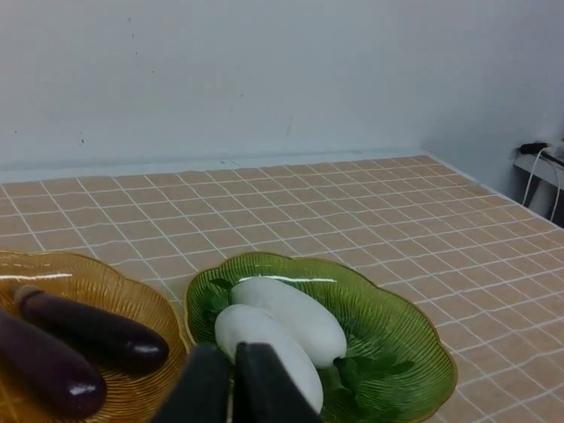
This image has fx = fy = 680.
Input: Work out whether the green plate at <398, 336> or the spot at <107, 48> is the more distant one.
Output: the spot at <107, 48>
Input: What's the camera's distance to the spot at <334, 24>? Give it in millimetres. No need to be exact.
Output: 956 mm
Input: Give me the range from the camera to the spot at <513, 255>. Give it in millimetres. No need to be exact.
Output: 953 mm
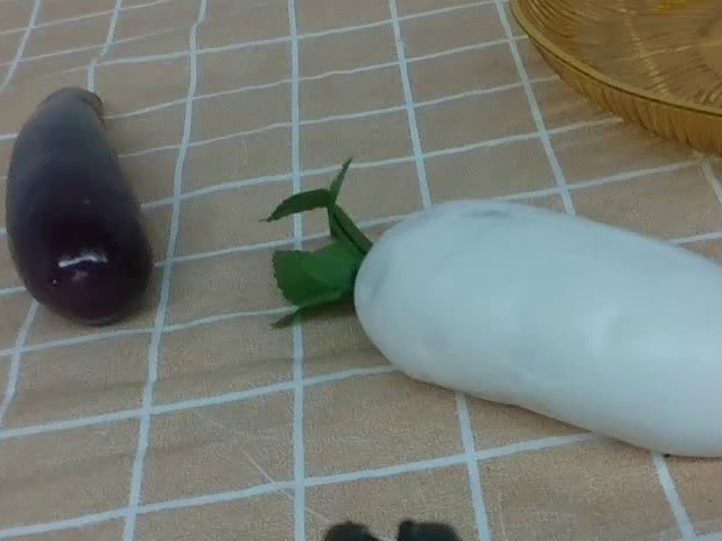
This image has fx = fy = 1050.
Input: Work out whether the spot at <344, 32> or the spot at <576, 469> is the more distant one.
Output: the spot at <344, 32>
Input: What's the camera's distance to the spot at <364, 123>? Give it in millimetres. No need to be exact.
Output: 428 mm
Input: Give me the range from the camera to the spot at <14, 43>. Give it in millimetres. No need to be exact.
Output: 553 mm
